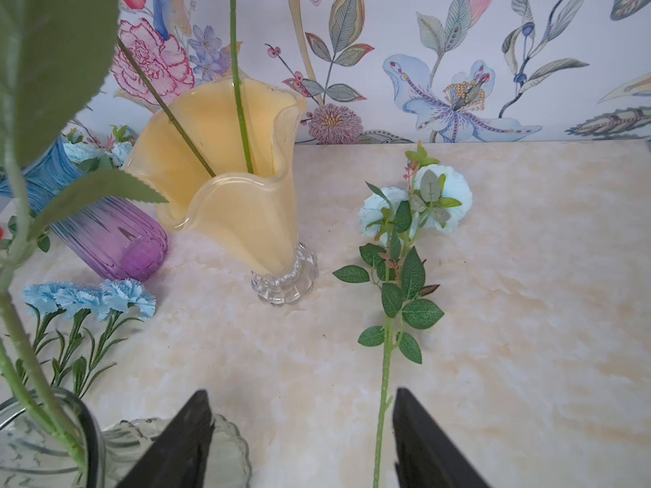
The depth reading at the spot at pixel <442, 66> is 40 cm.
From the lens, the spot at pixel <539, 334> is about 34 cm away.
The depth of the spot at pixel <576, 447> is 29 cm.
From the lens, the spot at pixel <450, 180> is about 37 cm away.
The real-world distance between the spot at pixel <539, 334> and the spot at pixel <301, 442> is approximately 27 cm.
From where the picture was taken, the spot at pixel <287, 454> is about 31 cm away.
